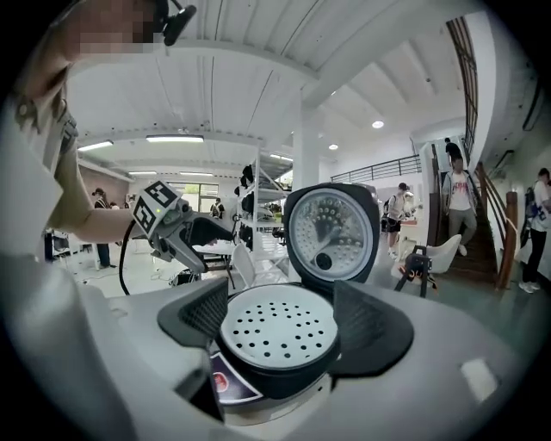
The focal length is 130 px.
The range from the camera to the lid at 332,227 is 11.4in.
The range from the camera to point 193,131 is 84.6in.
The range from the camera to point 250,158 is 148.6in.
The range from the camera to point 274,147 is 104.0in.
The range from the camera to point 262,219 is 79.6in.
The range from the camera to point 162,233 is 6.7in.
